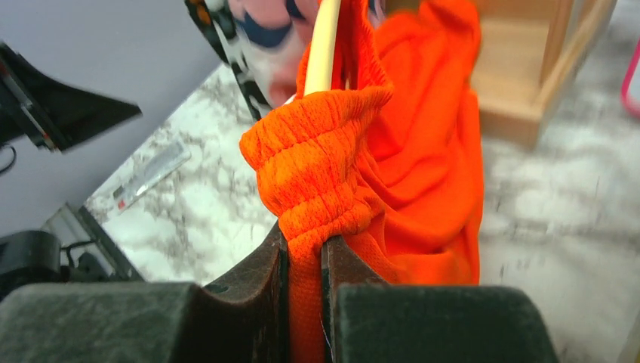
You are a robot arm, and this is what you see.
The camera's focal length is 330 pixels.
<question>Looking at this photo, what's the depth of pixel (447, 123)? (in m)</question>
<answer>0.27 metres</answer>
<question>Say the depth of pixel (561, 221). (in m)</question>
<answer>0.32 metres</answer>
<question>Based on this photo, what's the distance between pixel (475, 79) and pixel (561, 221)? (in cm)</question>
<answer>23 centimetres</answer>
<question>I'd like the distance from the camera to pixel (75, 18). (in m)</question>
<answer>0.59 metres</answer>
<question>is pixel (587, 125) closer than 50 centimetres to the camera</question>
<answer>yes</answer>
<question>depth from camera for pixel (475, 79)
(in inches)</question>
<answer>18 inches</answer>
